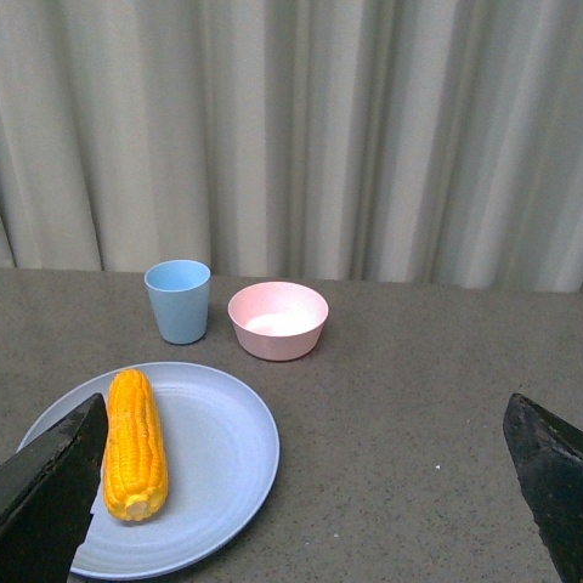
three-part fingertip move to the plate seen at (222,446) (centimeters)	left by 4.0; down by 27.1; forward by 24.0
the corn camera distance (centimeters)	37.7
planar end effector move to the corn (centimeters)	left by 10.5; down by 23.0
